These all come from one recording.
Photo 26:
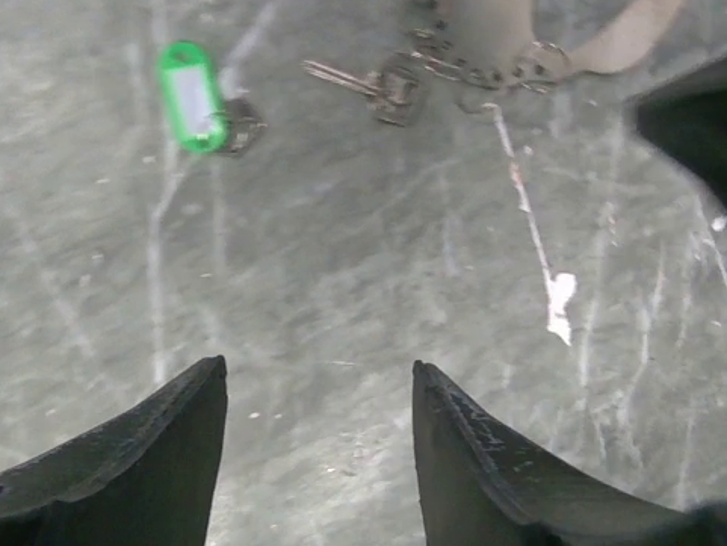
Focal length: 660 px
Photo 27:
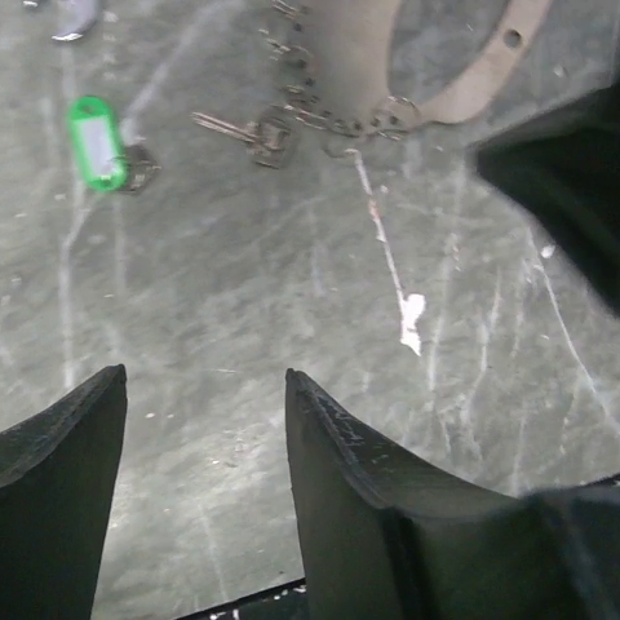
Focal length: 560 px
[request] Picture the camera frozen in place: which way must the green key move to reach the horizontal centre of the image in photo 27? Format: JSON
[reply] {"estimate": "right"}
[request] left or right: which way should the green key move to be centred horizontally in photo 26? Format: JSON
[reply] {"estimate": "right"}
